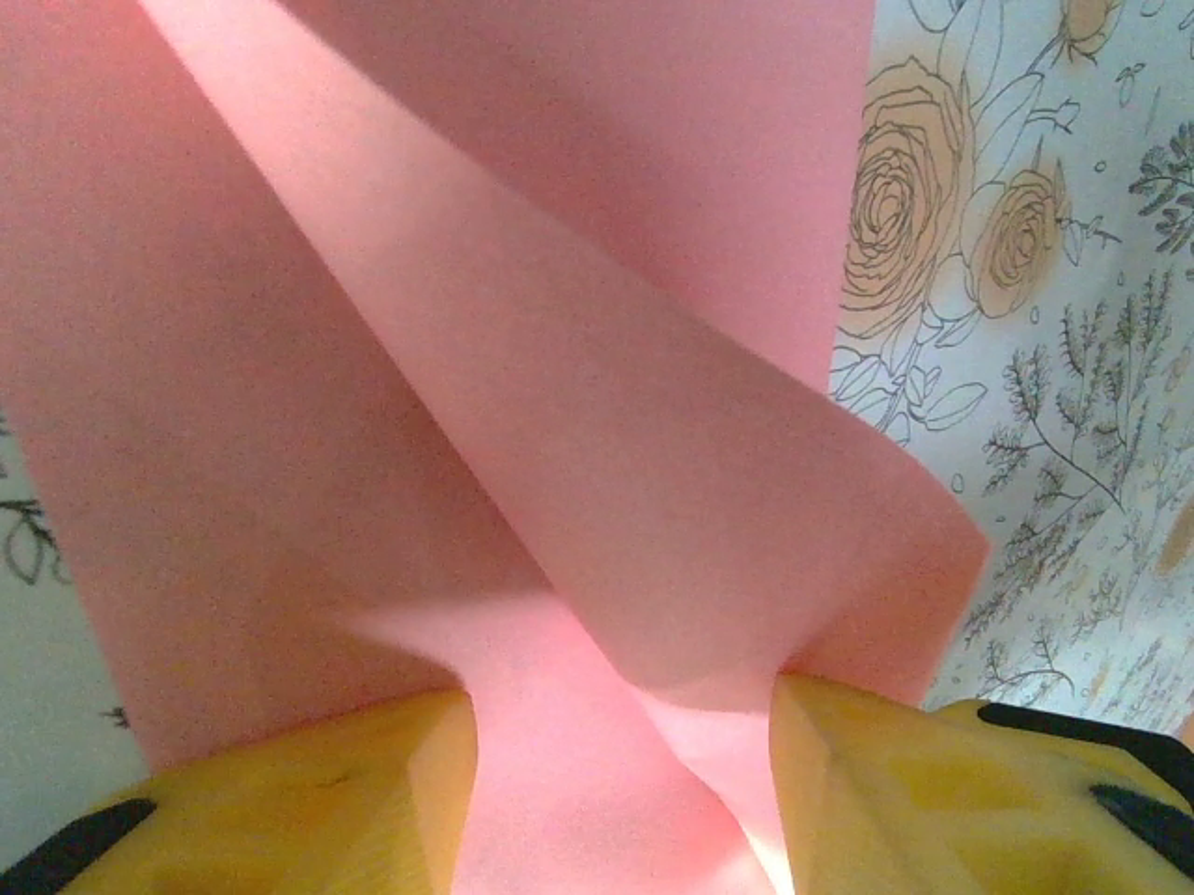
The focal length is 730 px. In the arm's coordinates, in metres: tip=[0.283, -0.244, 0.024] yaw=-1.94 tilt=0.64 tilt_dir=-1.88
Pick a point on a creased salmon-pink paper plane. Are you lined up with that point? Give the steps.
Creased salmon-pink paper plane: at (416, 336)
Where the gripper would land, going straight down: (576, 675)
Gap right in the image ≈ -0.017 m
Gap up in the image ≈ 0.051 m
Image right, in the arm's axes = (cos(yaw), sin(yaw)) = (cos(-1.94), sin(-1.94)) = (-0.361, -0.933)
Image up, in the arm's axes = (-sin(yaw), cos(yaw)) = (0.933, -0.361)
Move = gap right × image right + gap up × image up = -0.017 × (-0.361, -0.933) + 0.051 × (0.933, -0.361) = (0.054, -0.003) m
Goal = tip + move = (0.283, -0.244) + (0.054, -0.003) = (0.337, -0.247) m
Length of the move = √(0.054² + (-0.003)²) = 0.054 m
Lined up (within 0.02 m)? 0.054 ≥ 0.02, so no
